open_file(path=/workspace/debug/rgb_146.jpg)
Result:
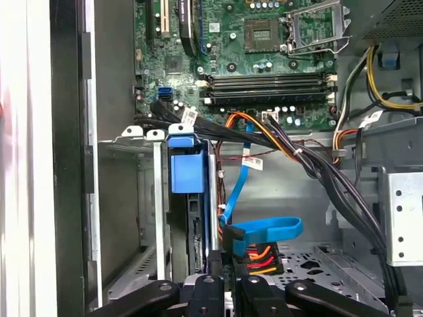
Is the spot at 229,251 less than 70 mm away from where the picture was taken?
no
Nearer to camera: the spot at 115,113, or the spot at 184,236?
the spot at 184,236
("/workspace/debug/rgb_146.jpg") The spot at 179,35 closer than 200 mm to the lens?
no
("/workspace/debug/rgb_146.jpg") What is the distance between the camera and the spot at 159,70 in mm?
327 mm
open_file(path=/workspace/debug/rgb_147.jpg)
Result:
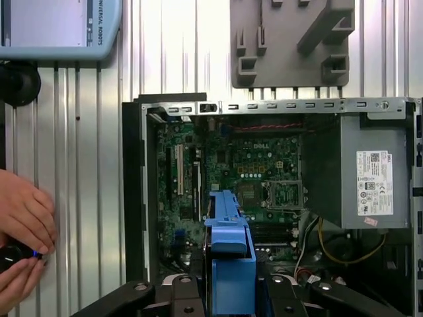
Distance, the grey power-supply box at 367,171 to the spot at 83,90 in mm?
478 mm
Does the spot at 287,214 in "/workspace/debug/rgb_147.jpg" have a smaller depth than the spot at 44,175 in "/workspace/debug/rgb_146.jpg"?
no
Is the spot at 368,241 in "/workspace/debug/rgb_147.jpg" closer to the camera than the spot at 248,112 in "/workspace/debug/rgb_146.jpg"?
no
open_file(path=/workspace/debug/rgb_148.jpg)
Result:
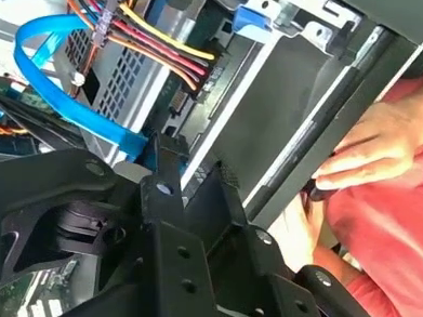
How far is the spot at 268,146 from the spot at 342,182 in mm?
276 mm
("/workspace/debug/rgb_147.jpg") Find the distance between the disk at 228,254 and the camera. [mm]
129 mm
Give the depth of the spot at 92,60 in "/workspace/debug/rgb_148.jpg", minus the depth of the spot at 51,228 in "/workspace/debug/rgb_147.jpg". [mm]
-216 mm
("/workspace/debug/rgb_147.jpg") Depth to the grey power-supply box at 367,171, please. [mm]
313 mm
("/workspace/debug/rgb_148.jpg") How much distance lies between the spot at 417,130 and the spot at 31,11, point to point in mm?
440 mm
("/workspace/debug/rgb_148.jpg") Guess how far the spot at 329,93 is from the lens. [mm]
223 mm
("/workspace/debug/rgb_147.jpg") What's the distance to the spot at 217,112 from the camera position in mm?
302 mm
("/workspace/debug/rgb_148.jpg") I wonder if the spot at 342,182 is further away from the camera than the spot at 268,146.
yes
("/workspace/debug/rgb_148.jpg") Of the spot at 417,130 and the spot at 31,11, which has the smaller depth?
the spot at 31,11
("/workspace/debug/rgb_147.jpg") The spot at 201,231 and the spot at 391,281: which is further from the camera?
the spot at 201,231
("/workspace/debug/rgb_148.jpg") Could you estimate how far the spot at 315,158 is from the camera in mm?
241 mm
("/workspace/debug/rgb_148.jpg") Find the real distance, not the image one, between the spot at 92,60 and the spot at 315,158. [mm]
139 mm
